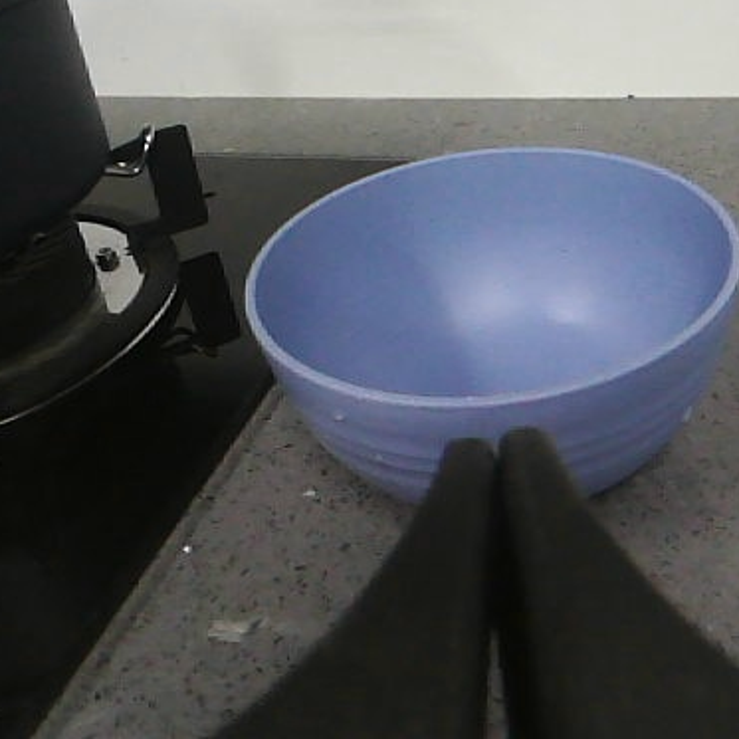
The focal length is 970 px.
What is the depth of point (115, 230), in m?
0.448
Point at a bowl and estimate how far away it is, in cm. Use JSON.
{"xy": [482, 294], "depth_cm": 36.3}
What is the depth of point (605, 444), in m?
0.249
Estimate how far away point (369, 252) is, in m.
0.340
